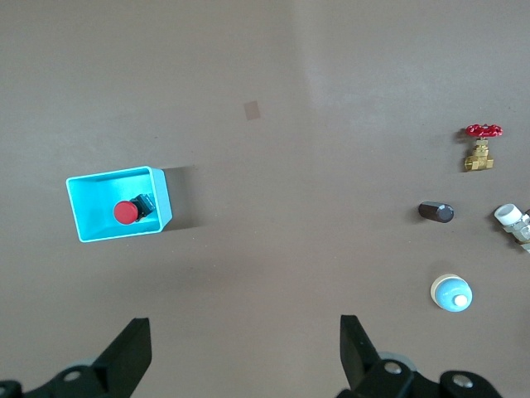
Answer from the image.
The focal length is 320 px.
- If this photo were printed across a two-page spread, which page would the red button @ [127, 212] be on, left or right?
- left
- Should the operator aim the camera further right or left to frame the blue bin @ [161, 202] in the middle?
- left
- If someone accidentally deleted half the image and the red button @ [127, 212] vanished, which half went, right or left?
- left
